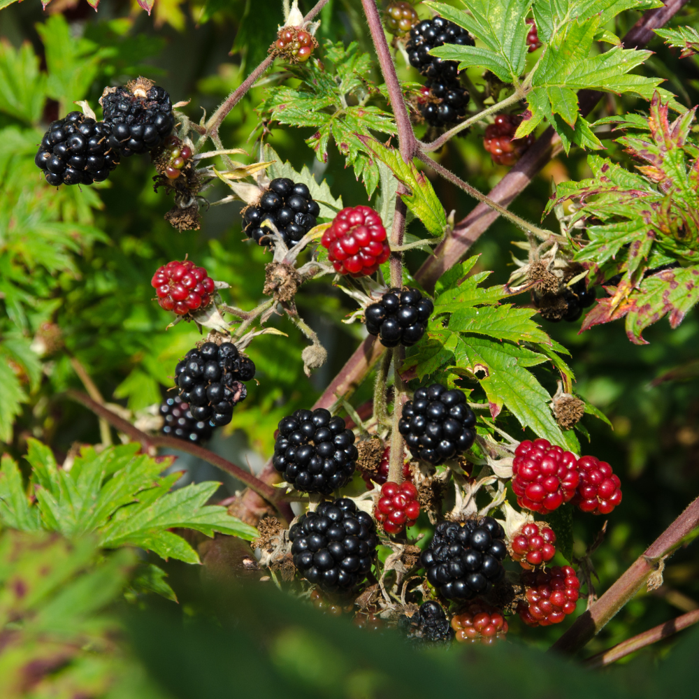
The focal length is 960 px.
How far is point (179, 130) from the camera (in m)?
0.223
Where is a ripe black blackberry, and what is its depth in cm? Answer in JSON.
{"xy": [334, 545], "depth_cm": 20.3}
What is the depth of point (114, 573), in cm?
14.6
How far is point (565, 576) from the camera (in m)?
0.211
